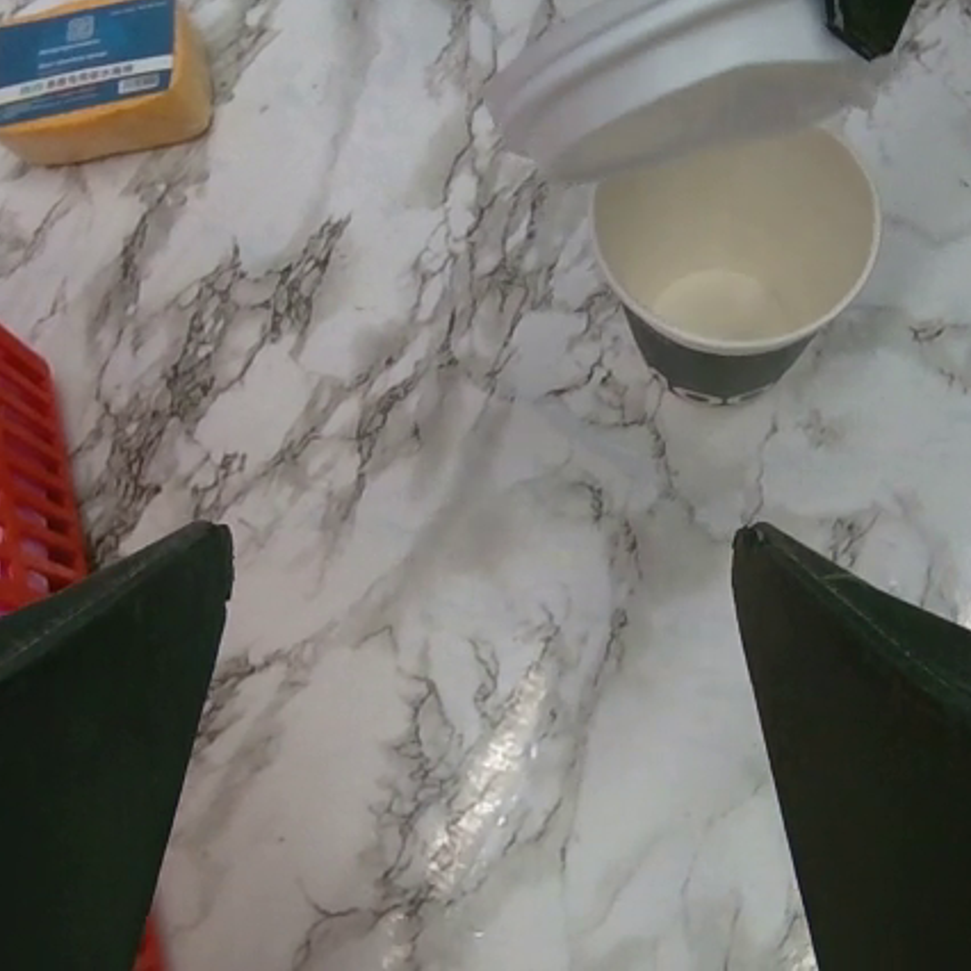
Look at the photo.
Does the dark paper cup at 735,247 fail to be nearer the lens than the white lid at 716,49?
Yes.
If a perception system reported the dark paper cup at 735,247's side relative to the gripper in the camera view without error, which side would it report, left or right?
Right.
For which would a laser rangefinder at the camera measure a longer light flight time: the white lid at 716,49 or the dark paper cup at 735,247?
The dark paper cup.
